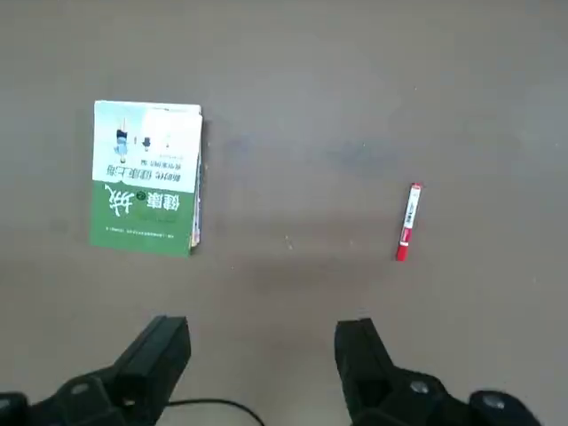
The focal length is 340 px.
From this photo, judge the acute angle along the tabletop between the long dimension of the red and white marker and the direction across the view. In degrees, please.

81°

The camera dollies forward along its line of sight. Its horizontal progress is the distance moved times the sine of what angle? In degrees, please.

8°

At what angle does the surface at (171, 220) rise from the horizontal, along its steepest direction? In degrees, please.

3°

